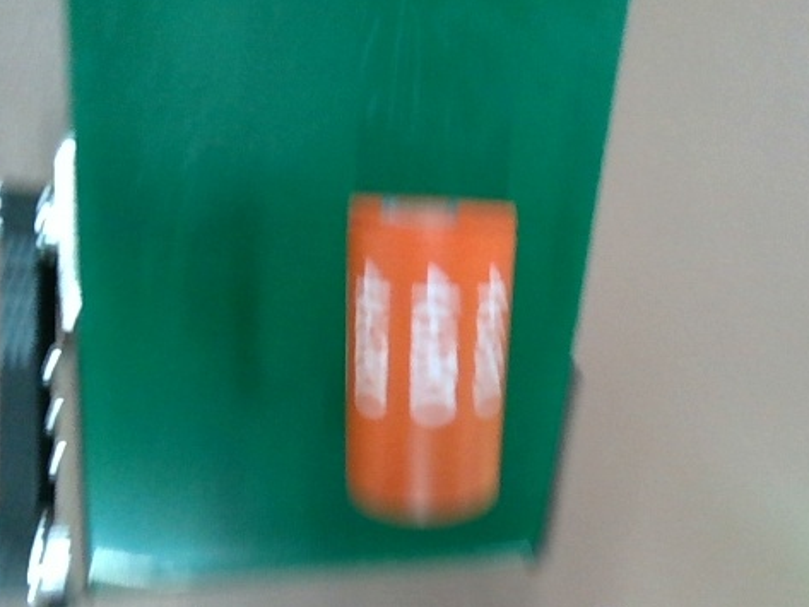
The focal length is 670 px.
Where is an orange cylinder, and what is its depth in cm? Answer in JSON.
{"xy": [428, 259], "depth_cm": 16.9}
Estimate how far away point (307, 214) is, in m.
0.185
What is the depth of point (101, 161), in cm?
16.7
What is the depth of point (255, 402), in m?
0.197
